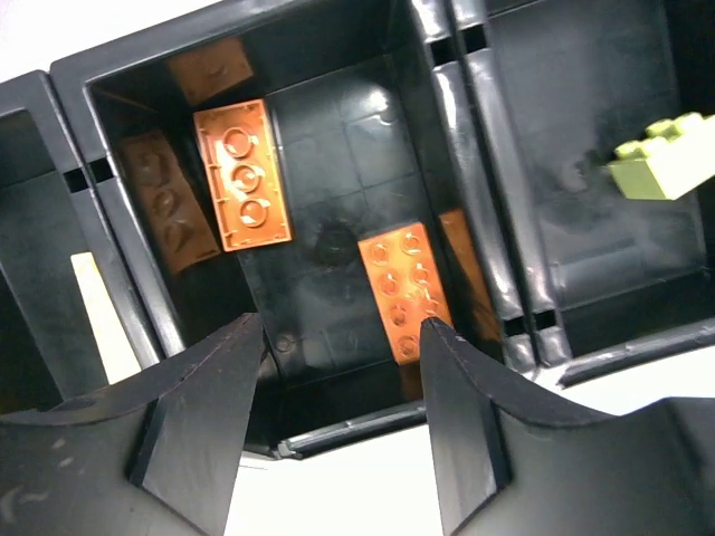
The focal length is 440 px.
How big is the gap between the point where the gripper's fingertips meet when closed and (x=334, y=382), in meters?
0.083

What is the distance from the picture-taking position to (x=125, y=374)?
0.717ft

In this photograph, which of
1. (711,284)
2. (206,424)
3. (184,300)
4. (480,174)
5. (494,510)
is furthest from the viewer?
(711,284)

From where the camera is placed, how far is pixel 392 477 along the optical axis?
241mm

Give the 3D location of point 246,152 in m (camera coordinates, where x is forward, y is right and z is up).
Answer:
(0.195, -0.048, 0.055)

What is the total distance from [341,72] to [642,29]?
0.444 ft

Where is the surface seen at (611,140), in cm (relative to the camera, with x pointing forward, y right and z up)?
(20.1, 12.0, 6.3)

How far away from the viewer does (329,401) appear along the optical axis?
0.208 m

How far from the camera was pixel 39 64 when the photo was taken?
0.687ft

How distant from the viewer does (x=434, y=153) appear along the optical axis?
161 mm

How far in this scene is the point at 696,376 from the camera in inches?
8.78

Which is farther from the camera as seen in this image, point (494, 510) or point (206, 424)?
point (206, 424)

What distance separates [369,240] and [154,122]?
0.334 feet

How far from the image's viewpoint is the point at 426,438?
235 millimetres

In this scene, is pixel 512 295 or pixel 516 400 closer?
pixel 516 400

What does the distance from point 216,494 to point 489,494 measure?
0.216ft

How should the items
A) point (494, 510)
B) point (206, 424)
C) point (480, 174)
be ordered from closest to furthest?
point (494, 510) → point (206, 424) → point (480, 174)

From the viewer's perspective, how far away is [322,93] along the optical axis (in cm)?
20.2

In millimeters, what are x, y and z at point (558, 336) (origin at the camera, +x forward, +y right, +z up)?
(140, 66, -20)

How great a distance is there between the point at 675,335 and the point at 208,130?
0.704 feet

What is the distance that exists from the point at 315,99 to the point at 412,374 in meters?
0.136

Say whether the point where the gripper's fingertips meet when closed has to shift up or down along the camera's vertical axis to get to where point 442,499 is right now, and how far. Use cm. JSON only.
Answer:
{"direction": "down", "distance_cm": 4.0}

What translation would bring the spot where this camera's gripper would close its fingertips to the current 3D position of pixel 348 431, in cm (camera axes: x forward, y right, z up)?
(3.9, 0.3, -5.1)

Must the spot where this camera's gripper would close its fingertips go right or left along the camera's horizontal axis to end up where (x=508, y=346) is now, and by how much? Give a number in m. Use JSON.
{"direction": "right", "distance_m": 0.057}

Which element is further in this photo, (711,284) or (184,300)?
(711,284)

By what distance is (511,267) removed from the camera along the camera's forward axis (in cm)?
13.7

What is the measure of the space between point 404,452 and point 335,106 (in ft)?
0.599
